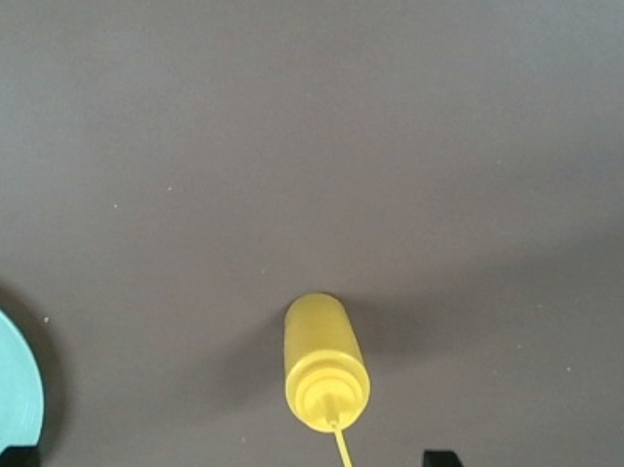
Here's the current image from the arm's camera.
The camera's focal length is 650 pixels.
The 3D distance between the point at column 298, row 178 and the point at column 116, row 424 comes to 24 centimetres.
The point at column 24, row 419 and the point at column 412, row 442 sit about 31 centimetres from each other.
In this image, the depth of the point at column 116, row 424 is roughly 51 centimetres.
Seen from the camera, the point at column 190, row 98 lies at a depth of 47 centimetres.
